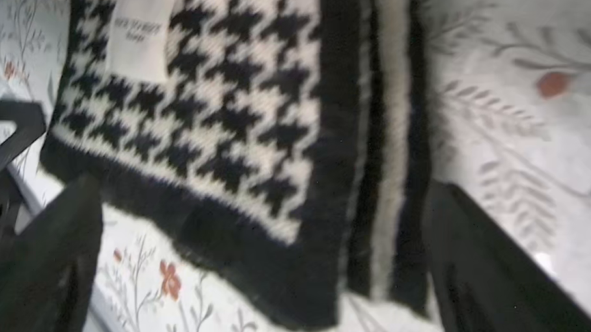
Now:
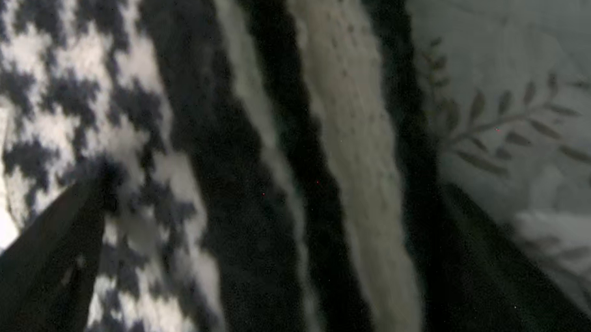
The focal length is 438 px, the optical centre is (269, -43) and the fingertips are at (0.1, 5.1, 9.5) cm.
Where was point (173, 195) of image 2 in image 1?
[296, 16]
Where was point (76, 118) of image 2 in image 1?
out of view
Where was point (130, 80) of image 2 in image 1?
out of view
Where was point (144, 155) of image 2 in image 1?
[281, 1]
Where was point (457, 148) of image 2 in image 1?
[431, 43]
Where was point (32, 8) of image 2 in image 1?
out of view
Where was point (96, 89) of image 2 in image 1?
out of view
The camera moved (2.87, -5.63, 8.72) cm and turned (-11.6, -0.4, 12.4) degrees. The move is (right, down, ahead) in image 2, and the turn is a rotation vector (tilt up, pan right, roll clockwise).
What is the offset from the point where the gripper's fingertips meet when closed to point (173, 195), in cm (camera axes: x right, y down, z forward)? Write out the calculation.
In image 1: (296, 16)
Lens distortion: small
Corrected for the turn = (296, 16) rotated by (11.6, 0.4, -12.4) degrees = (301, -80)
Parallax in y = -80 - 195 = -275 px
Pixels from centre = -80 - (-43) = -37 px
Depth = (focal length * move down - pixels from centre * move ahead) / parallax = (438 * (-5.63) - (-37) * 8.72) / (-275) = (-2465.94 - (-322.64)) / (-275) = -2143.3 / (-275) = 7.8 cm
Right of the camera ≈ -1.7 cm
Down from the camera ≈ 4.0 cm
Offset = (right, down, depth) - fingertips = (-1.7, 4.0, 7.8) - (0.1, 5.1, 9.5) = (-1.8, -1.1, -1.7) cm
If I closed now, would that point be between the fingertips? maybe
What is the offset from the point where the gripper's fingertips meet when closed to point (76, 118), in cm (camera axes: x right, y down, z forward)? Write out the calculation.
In image 1: out of view, so can't triangulate
Depth by eye ≈ 9.3 cm
Right of the camera ≈ -4.1 cm
Down from the camera ≈ 3.2 cm
Offset = (right, down, depth) - fingertips = (-4.1, 3.2, 9.3) - (0.1, 5.1, 9.5) = (-4.2, -1.9, -0.2) cm
If I closed now, would that point be between the fingertips? maybe
